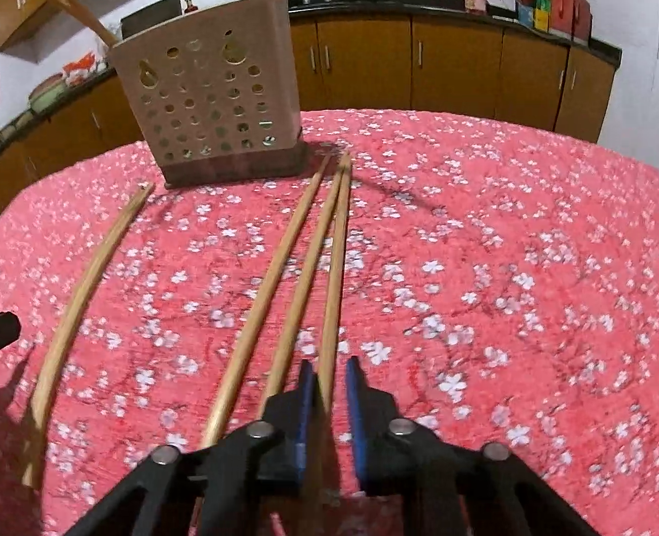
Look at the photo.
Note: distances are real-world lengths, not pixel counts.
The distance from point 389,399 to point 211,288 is 4.7 inches.
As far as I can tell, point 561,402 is 4.1 inches from the camera.
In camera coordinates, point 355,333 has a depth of 5.6 inches.
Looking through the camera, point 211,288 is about 6.6 inches away.
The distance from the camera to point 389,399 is 3.5 inches.
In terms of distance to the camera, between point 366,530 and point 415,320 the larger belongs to point 415,320.
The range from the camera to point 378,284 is 6.3 inches.
